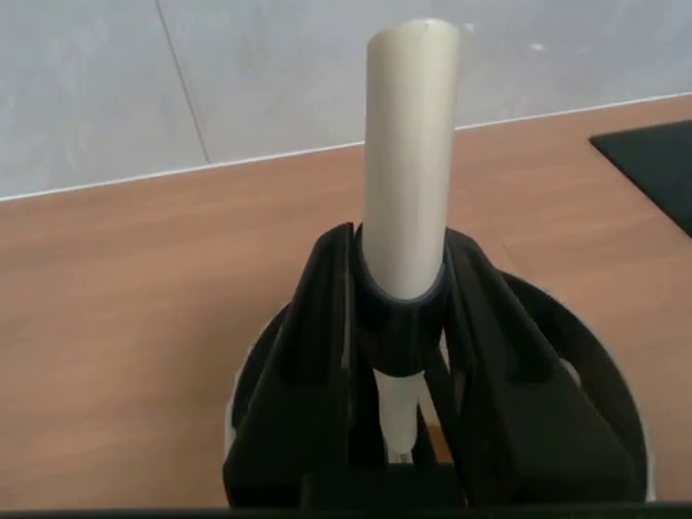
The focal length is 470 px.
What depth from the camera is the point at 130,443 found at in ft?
1.119

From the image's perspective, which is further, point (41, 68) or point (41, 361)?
point (41, 68)

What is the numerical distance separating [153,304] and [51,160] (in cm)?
30.3

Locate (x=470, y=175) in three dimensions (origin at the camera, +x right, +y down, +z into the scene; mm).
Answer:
(152, -104, 574)

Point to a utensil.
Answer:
(410, 144)

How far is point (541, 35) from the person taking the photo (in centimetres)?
61.0

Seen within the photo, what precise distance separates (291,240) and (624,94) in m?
0.580

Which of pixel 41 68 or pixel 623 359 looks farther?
pixel 41 68

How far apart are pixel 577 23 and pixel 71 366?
701mm

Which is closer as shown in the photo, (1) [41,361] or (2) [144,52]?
(1) [41,361]

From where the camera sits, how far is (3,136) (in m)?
0.563

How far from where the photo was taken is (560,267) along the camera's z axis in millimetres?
461

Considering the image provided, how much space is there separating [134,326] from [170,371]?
64 millimetres

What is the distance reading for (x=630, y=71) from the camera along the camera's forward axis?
0.680m

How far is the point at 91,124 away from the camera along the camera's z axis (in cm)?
57.4

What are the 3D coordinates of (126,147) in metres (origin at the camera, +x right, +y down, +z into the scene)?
(-0.281, -0.142, 0.603)

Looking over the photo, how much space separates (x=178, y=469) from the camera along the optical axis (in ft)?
1.071

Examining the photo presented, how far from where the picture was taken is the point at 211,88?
1.880 ft
